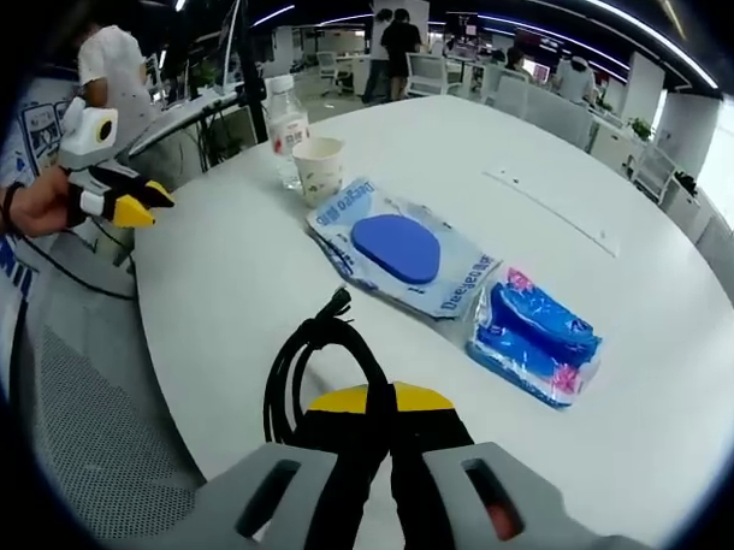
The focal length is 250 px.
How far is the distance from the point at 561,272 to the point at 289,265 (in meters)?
0.335

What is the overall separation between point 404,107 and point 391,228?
61.4 centimetres

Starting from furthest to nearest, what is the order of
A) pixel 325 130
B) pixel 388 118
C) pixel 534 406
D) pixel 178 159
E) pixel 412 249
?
pixel 178 159 > pixel 388 118 > pixel 325 130 > pixel 412 249 > pixel 534 406

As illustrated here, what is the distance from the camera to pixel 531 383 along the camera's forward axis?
17.7 centimetres

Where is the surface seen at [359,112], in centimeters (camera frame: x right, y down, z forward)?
(-2.5, -47.2, 63.5)

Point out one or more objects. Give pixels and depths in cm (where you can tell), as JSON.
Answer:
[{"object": "flat white strip", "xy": [555, 212], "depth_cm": 33.6}, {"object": "packets", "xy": [392, 248], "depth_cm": 27.1}, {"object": "coiled black cable", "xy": [335, 331]}]

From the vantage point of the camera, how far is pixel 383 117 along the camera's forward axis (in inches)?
23.54

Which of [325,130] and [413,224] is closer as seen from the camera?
[413,224]

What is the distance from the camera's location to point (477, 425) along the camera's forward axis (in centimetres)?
16.6

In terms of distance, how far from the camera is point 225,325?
9.05 inches

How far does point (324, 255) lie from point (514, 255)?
9.00 inches

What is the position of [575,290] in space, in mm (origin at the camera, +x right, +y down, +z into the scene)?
(259, 21, 239)

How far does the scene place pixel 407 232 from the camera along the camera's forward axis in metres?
0.284

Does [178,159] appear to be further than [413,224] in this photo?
Yes

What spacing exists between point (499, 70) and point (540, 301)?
248.8 cm

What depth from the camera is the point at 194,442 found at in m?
0.152

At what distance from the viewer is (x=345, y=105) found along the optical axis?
3201mm

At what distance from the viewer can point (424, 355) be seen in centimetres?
20.9
